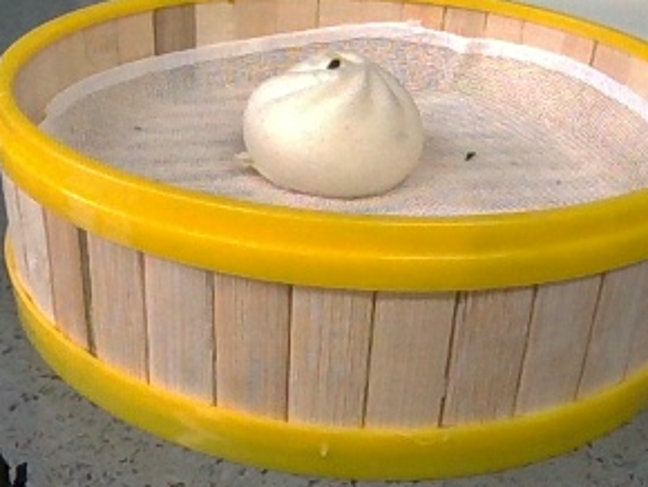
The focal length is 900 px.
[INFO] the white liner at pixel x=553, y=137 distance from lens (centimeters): 33.3
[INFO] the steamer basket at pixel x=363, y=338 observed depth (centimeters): 19.1
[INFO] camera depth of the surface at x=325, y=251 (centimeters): 18.1
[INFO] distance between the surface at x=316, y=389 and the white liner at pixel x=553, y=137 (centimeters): 17.6
